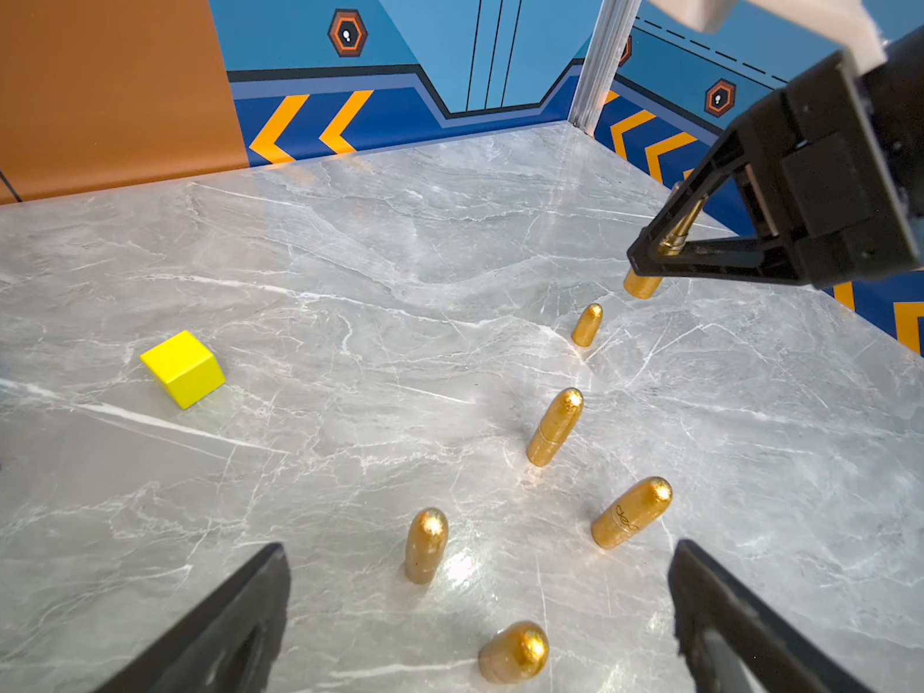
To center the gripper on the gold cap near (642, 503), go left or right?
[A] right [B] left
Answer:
A
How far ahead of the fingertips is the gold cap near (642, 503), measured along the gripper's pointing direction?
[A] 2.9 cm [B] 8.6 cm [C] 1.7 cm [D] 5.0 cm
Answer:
B
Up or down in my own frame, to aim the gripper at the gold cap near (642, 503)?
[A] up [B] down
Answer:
B
